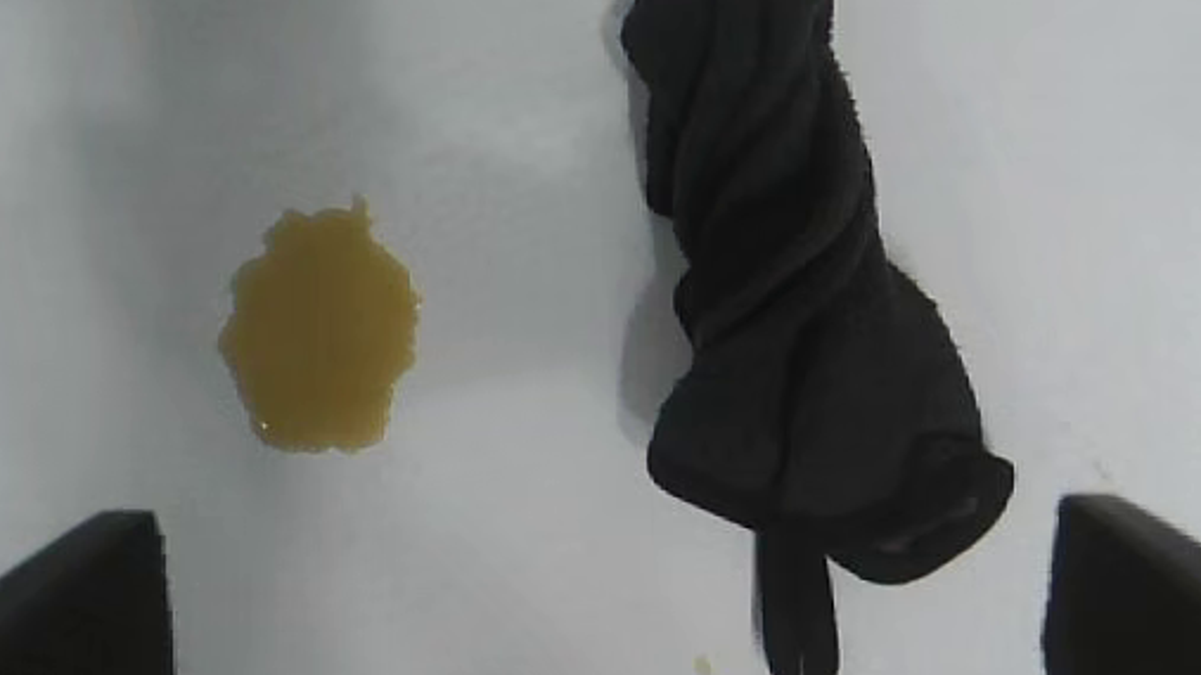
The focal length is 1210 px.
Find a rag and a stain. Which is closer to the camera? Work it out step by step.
Rag: at (792, 285), depth ~ 23.6 cm
Stain: at (320, 330), depth ~ 29.0 cm
Depths: 23.6 < 29.0
Closer: rag
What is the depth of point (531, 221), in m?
0.28
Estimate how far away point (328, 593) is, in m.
0.29
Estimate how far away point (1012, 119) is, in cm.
25.6
